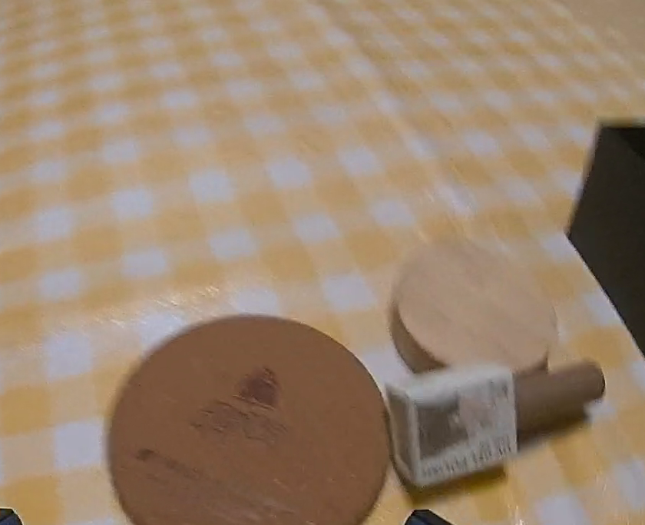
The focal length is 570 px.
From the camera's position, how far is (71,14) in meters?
0.402

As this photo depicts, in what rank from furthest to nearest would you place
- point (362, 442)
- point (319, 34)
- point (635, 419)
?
point (319, 34) > point (635, 419) > point (362, 442)

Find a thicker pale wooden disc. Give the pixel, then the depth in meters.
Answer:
(476, 313), 0.215 meters

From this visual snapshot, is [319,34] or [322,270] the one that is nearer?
[322,270]

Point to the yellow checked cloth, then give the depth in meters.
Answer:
(77, 190), 0.264 meters

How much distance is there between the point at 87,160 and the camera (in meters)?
0.279

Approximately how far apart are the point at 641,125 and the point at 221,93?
22.8 cm

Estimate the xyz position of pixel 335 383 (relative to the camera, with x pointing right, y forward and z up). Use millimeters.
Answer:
(5, 199, -42)

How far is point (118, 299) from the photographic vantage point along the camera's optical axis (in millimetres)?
222

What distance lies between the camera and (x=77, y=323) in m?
0.212

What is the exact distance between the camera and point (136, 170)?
27.6 centimetres

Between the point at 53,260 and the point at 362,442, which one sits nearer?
the point at 362,442

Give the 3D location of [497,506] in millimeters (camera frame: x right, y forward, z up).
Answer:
(62, 175, -78)

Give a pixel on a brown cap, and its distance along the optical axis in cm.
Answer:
(563, 396), 18.6 cm

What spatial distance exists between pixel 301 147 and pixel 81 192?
4.47 inches

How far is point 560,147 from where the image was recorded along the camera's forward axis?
0.322 m

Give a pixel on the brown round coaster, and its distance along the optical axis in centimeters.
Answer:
(249, 445), 17.8 centimeters

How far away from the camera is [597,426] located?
7.89 inches

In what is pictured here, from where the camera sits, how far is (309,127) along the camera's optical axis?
30.9 cm

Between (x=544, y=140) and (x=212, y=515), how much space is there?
281mm

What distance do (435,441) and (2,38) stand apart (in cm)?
42.5
